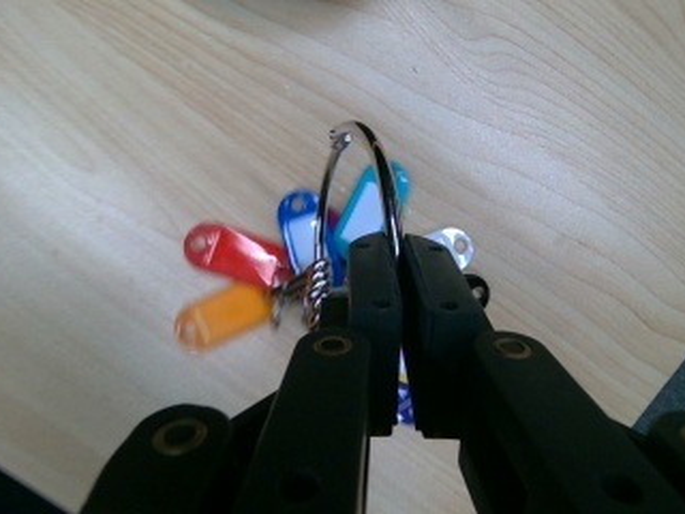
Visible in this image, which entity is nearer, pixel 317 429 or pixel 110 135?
pixel 317 429

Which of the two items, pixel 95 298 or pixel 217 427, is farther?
pixel 95 298

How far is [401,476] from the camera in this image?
22.4 centimetres

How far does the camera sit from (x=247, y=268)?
21.1 cm

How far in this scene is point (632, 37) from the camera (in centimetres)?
21.2

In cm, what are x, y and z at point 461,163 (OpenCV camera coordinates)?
(5.5, -4.3, 21.3)

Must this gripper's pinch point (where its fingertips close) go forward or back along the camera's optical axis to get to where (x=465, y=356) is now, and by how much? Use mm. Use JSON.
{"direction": "back", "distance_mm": 33}

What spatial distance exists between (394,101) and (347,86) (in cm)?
2.2

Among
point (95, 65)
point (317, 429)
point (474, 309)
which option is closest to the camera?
point (317, 429)

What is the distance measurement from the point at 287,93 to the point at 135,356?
138mm

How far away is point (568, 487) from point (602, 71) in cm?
22.3

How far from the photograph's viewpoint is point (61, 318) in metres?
0.212

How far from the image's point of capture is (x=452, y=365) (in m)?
0.080

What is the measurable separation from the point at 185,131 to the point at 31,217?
77 millimetres

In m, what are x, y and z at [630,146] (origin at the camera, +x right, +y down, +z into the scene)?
(0.137, -0.053, 0.216)

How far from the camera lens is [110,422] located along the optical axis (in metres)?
0.216

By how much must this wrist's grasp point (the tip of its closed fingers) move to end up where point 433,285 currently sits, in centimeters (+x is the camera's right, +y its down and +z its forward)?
(0.5, -0.1, -2.4)

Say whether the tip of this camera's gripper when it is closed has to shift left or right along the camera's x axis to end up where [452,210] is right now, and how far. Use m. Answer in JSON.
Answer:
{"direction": "right", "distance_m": 0.039}

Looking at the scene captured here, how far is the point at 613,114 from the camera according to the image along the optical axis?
214 mm

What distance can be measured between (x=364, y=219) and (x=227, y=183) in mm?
63

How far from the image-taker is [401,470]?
0.734 feet

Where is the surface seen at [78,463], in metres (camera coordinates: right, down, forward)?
(-0.122, 0.096, 0.217)

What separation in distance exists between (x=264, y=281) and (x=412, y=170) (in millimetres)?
84

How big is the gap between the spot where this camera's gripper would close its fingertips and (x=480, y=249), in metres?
0.118

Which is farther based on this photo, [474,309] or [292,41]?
[292,41]

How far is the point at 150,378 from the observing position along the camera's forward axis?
21.5cm

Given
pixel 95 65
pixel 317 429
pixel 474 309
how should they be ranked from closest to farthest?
1. pixel 317 429
2. pixel 474 309
3. pixel 95 65
